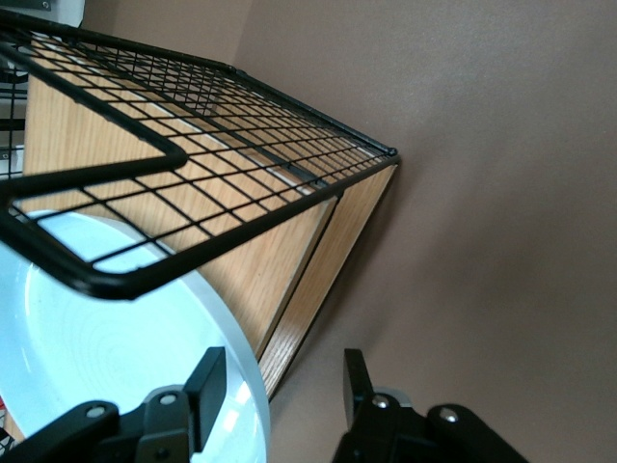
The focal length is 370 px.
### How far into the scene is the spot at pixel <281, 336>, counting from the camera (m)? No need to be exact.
0.29 metres

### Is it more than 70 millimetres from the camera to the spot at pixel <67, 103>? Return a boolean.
true

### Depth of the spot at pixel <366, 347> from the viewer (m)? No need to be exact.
0.33 metres

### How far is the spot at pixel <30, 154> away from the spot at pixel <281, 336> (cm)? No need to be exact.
20 centimetres

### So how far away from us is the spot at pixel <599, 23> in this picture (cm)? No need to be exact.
21 centimetres

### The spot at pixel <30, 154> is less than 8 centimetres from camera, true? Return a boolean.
false

